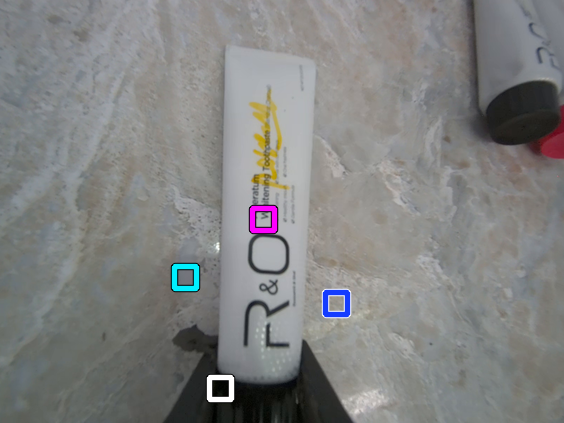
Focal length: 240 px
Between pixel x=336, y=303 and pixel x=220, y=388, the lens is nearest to pixel x=220, y=388.
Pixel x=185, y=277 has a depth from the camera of 97 millimeters.
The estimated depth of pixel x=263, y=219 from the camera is 83 millimeters.
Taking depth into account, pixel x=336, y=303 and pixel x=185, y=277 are 69 millimeters apart.
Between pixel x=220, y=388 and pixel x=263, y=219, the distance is 51 millimeters.
